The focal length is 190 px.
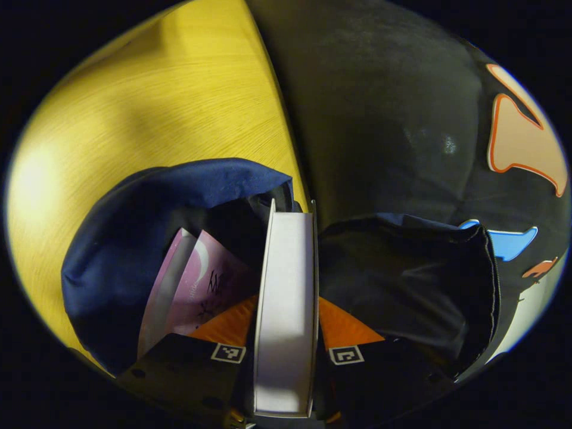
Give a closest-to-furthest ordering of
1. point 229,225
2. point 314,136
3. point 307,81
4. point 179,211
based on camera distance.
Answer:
1. point 179,211
2. point 229,225
3. point 307,81
4. point 314,136

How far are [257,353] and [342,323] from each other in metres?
0.055

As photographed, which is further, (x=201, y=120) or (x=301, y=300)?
(x=201, y=120)

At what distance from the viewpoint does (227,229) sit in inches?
6.61

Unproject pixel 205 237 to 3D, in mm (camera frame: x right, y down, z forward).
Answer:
(-55, 18, 121)

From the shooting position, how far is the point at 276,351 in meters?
0.084

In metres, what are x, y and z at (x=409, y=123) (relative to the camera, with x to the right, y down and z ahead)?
(0.162, -0.138, 0.186)

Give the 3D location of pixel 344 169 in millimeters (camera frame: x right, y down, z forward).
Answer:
(104, -91, 319)

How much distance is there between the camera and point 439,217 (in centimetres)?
26.3

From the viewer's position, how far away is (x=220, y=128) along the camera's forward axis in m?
0.189

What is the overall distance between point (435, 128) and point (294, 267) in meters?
0.254

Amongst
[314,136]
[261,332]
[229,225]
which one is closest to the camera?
[261,332]

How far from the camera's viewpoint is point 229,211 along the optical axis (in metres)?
0.164

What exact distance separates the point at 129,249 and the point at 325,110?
30.8 centimetres

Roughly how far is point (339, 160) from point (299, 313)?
284 millimetres

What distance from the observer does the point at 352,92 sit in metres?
0.201

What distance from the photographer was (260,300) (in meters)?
0.110

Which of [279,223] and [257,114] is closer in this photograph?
[279,223]

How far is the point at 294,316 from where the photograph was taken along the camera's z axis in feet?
0.339

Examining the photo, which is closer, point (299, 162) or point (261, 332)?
point (261, 332)

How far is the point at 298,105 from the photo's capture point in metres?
0.273

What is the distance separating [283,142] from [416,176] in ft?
0.758

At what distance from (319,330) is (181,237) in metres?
0.123
